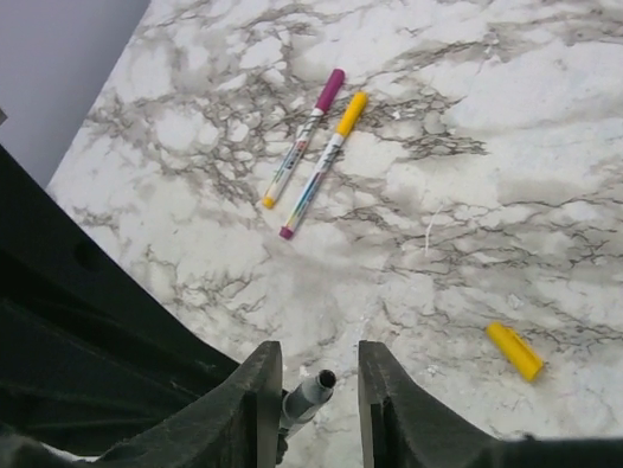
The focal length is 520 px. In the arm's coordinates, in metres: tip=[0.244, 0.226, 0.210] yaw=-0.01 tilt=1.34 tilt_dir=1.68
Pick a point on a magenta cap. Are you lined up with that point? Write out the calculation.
Magenta cap: pixel (336, 77)
Spot straight below the gripper: (481, 439)
Offset right in the picture ≈ -0.087 m
Offset up in the picture ≈ 0.319 m
Picture right, in the arm's axes = (cos(yaw), sin(yaw)) = (cos(-0.01), sin(-0.01)) = (1.000, -0.010)
Picture up, in the arm's axes = (-sin(yaw), cos(yaw)) = (0.010, 1.000)
Move = offset right × picture right + offset up × picture up = -0.087 × (1.000, -0.010) + 0.319 × (0.010, 1.000) = (-0.084, 0.320) m
Goal = tip + move = (0.244, 0.226) + (-0.084, 0.320) = (0.160, 0.546) m
Length of the move = √((-0.084)² + 0.320²) = 0.331 m
Lined up (within 0.02 m)? 0.331 ≥ 0.02, so no
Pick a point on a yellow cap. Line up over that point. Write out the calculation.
Yellow cap: pixel (358, 103)
Spot straight below the gripper: (481, 439)
Offset right in the picture ≈ -0.068 m
Offset up in the picture ≈ 0.280 m
Picture right, in the arm's axes = (cos(yaw), sin(yaw)) = (cos(-0.01), sin(-0.01)) = (1.000, -0.010)
Picture up, in the arm's axes = (-sin(yaw), cos(yaw)) = (0.010, 1.000)
Move = offset right × picture right + offset up × picture up = -0.068 × (1.000, -0.010) + 0.280 × (0.010, 1.000) = (-0.065, 0.281) m
Goal = tip + move = (0.244, 0.226) + (-0.065, 0.281) = (0.179, 0.507) m
Length of the move = √((-0.065)² + 0.281²) = 0.288 m
Lined up before the move (within 0.02 m)? 0.288 ≥ 0.02, so no
